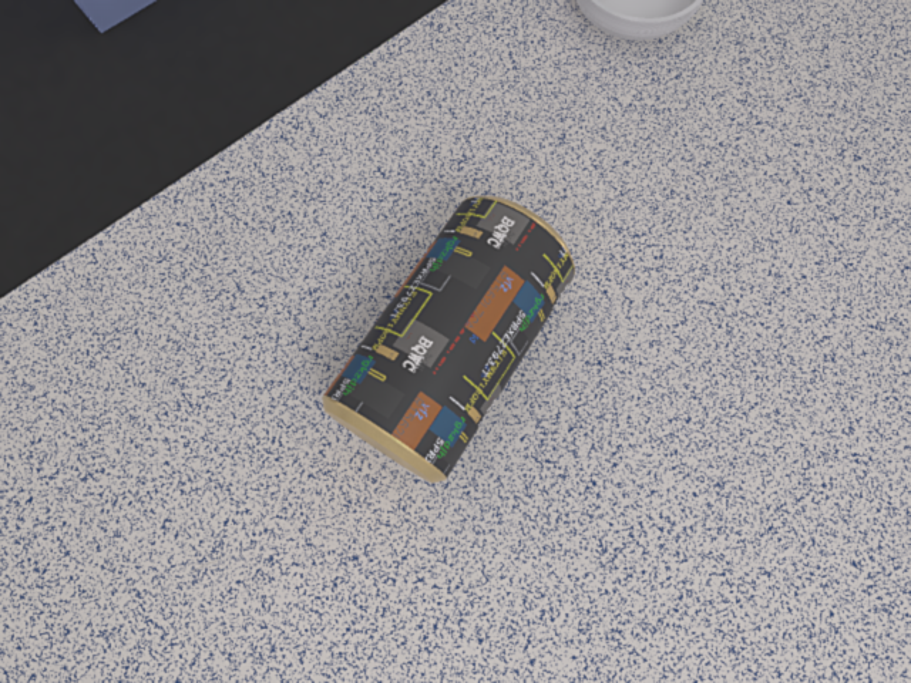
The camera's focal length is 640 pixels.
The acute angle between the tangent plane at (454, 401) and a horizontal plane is 38°.
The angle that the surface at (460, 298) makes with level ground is 2°.
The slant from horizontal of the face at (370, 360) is 35°.
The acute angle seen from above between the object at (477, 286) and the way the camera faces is 31°.
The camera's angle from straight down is 17°.
